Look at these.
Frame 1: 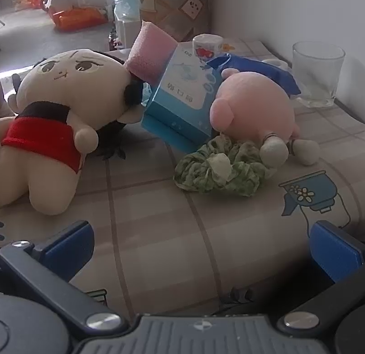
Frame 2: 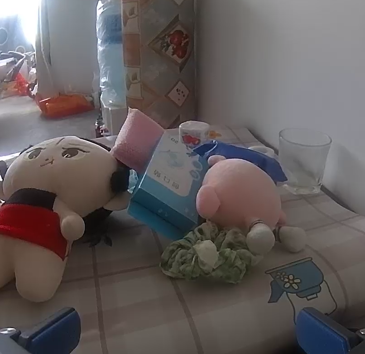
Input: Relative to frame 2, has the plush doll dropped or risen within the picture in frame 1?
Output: risen
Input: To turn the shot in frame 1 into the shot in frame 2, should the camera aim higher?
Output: yes
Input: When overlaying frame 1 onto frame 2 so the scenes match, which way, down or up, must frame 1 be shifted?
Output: down
